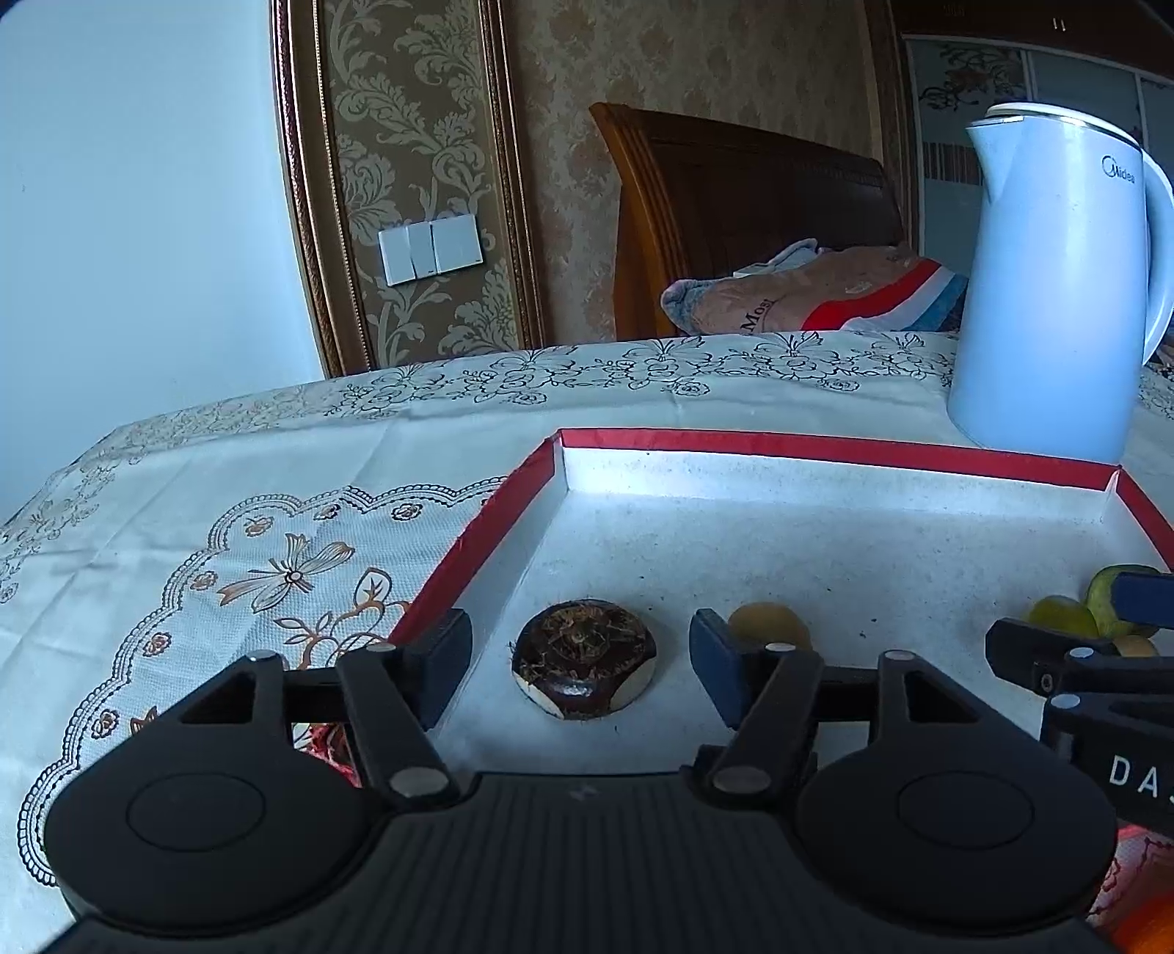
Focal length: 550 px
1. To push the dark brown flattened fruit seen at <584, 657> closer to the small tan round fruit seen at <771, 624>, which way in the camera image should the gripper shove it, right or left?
Right
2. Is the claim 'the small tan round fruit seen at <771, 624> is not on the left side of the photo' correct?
Yes
